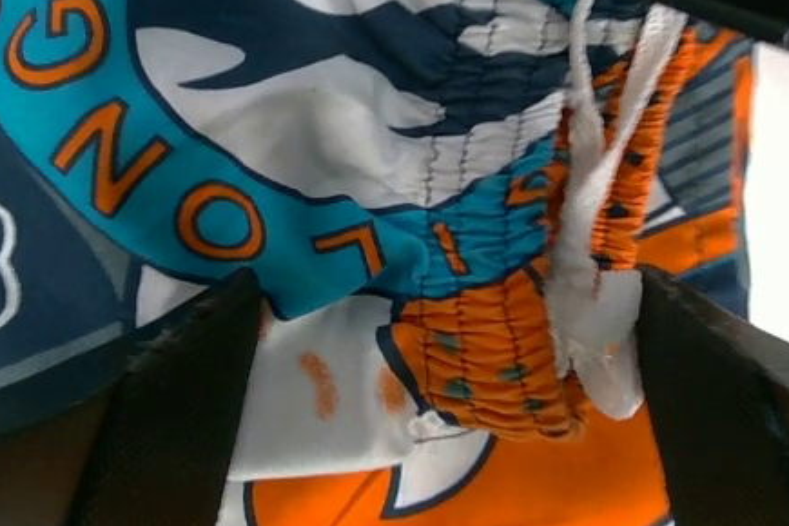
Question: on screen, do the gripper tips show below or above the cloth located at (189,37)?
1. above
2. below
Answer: 2

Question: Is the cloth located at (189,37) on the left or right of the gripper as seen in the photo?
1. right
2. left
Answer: 2

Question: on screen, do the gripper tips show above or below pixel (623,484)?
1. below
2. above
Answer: 2

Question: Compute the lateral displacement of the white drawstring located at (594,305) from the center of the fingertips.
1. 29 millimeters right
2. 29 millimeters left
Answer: 1

